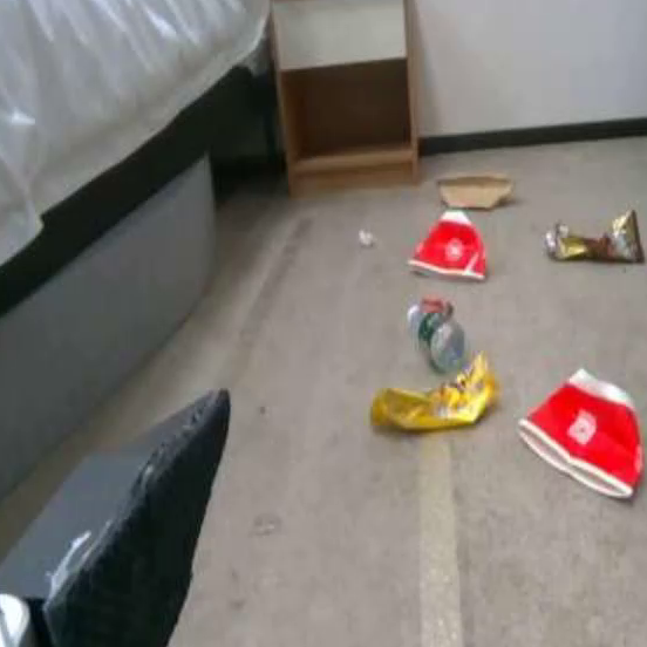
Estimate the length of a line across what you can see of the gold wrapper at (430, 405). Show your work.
Physical span ~ 17.4 cm
Endpoints: (375, 426), (497, 381)
Apparent span = sqrt((497 - 375)**2 + (426 - 381)**2) = 130 px
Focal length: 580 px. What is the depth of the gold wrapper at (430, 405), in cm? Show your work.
Depth = focal length * physical span / apparent span = 580 * 17.4 / 130 = 77.6 cm
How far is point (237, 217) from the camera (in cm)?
160.2
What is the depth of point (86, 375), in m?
0.870
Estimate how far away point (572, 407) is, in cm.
71.6
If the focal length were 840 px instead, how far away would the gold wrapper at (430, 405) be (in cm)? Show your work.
Depth = focal length * physical span / apparent span = 840 * 17.4 / 130 = 112.4 cm
